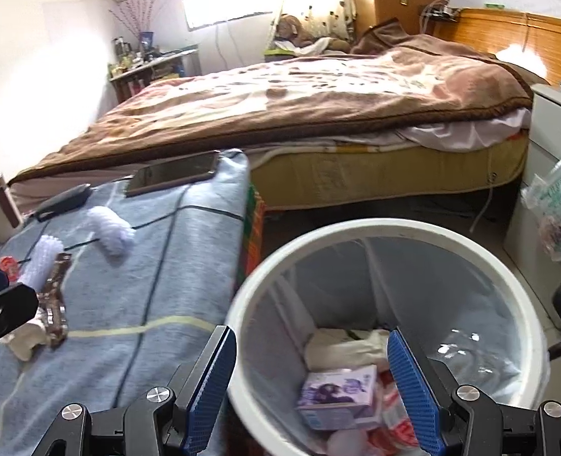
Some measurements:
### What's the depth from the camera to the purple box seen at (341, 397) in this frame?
239 millimetres, roughly.

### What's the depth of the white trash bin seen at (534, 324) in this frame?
164 millimetres, roughly.

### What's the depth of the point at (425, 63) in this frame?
1097 millimetres, roughly.

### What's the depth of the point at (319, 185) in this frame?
799 millimetres, roughly.

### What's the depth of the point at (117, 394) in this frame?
185 millimetres, roughly.

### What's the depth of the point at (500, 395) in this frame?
154 millimetres, roughly.

